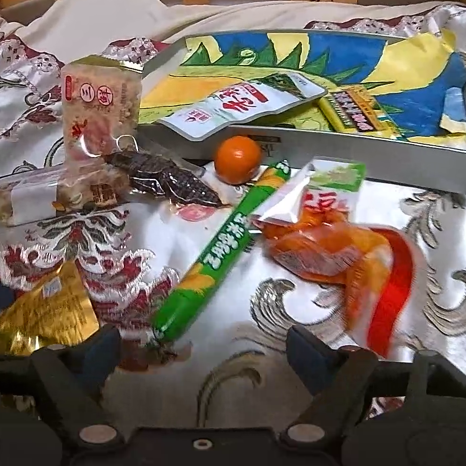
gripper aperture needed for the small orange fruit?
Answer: 3cm
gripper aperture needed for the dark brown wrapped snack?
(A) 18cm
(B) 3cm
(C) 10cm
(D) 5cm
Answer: B
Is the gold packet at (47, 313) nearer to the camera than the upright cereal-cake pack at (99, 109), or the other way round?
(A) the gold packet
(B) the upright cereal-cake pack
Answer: A
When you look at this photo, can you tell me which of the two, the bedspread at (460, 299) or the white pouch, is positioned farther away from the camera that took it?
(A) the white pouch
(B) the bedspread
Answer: A
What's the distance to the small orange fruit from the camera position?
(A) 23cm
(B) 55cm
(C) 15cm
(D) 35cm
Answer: A
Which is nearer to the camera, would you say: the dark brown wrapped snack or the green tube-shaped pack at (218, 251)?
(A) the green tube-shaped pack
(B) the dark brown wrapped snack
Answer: A
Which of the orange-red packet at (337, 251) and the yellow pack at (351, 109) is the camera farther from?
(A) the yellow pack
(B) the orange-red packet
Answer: A
